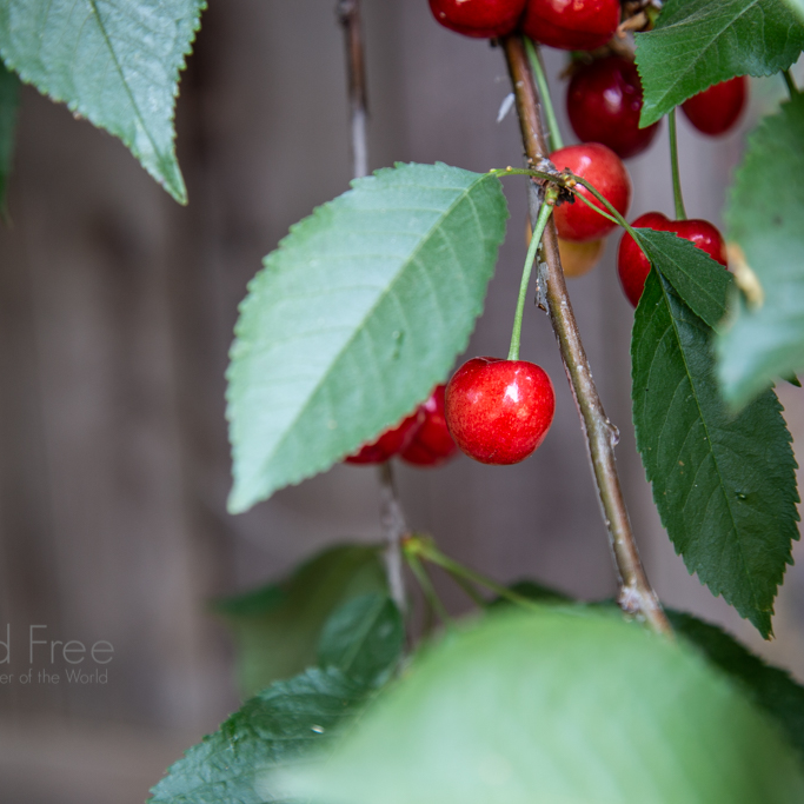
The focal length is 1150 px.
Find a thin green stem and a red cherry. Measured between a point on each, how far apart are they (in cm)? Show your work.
Thin green stem: at (529, 268), depth ≈ 22.3 cm
Red cherry: at (498, 409), depth ≈ 22.2 cm
Difference in the image plane ≈ 2.8 cm
Depth difference = 22.3 - 22.2 = 0.1 cm
Total distance = √(difference in the image plane² + depth difference²) = √(2.8² + 0.1²) = 2.8 cm
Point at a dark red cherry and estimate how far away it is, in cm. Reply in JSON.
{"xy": [662, 223], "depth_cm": 25.2}
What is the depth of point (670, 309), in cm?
22.7
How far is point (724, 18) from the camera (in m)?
0.213
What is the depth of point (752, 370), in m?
0.160
